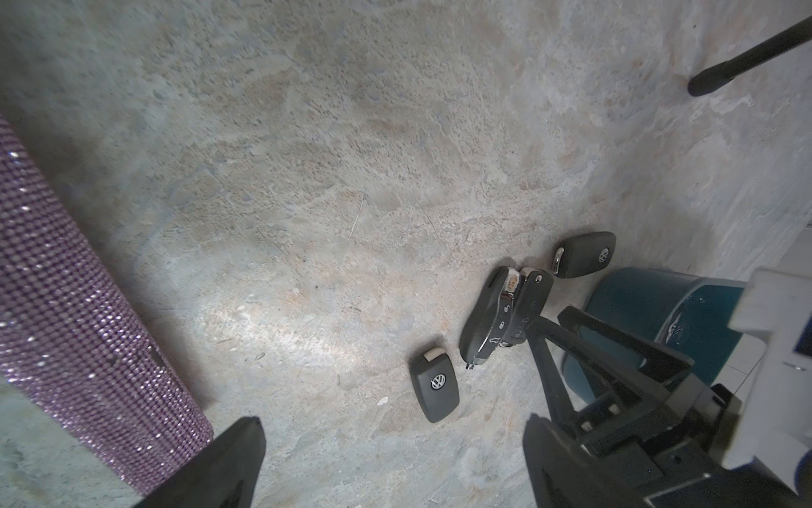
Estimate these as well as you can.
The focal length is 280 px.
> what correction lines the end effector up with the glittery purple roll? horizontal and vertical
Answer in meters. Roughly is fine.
Left by 0.11 metres; up by 0.02 metres
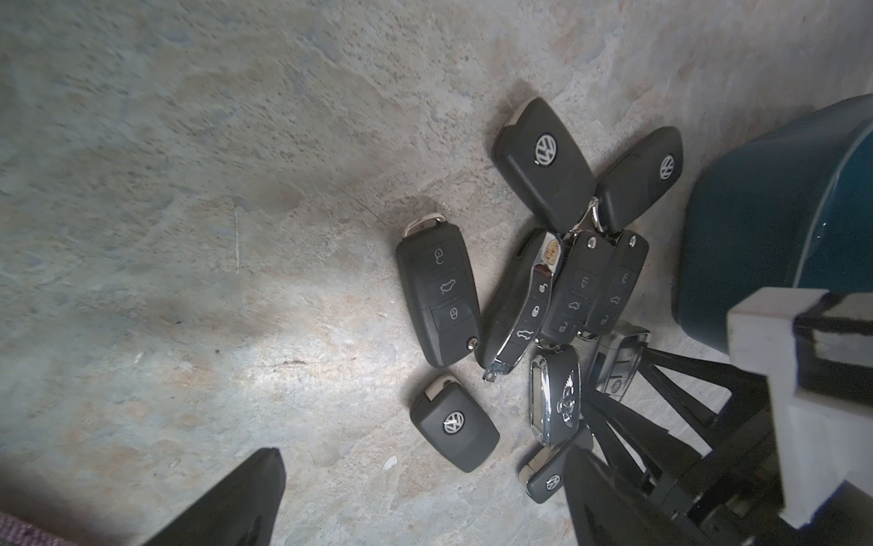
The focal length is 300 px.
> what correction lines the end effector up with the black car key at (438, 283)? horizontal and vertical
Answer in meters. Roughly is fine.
Right by 0.01 metres; up by 0.03 metres
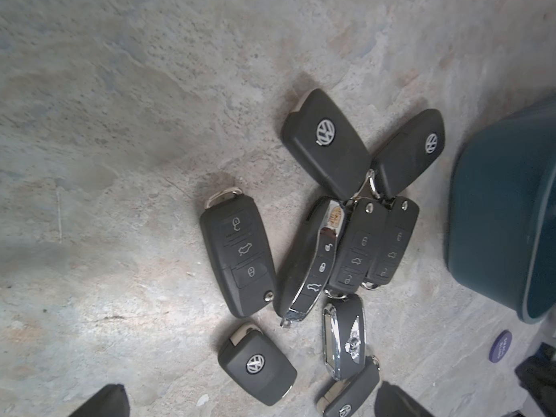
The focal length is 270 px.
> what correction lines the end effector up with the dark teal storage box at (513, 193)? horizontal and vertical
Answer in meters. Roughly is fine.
Right by 0.18 metres; up by 0.03 metres
